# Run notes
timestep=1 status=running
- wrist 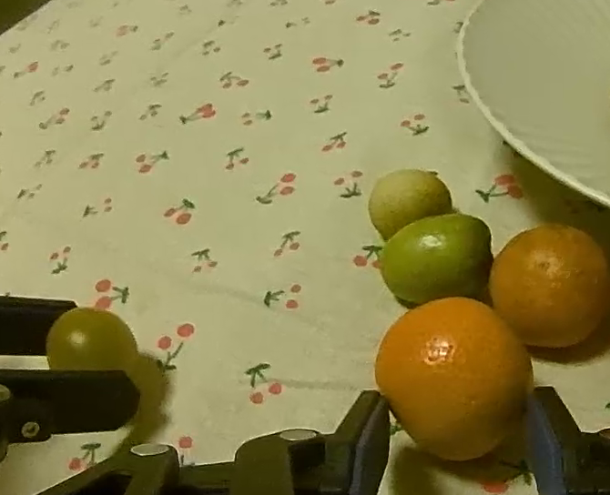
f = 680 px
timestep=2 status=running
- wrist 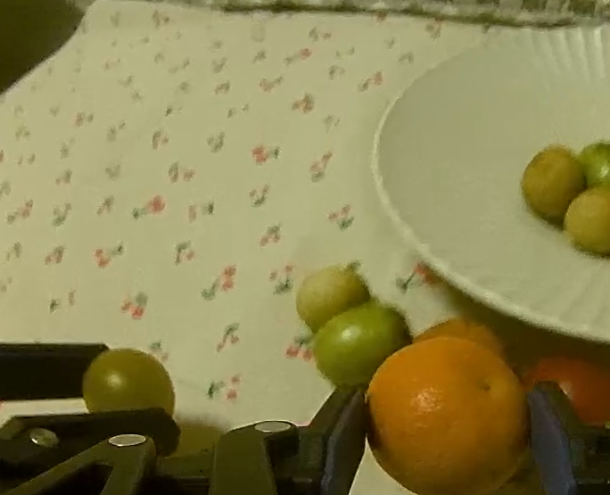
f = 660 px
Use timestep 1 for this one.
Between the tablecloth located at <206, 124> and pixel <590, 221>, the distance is 0.175 metres.
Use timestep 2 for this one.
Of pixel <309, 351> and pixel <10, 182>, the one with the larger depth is pixel <10, 182>.
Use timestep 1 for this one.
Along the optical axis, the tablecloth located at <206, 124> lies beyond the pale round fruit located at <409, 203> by 0.090 metres.
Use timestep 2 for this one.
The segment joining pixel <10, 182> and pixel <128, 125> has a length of 0.083 metres.
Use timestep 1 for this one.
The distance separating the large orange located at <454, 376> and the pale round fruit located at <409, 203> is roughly 0.080 metres.
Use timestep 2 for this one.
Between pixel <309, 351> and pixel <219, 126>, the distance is 0.178 metres.
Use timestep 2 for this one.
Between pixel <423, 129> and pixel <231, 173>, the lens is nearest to pixel <423, 129>.
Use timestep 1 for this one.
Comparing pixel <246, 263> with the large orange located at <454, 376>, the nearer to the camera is the large orange located at <454, 376>.
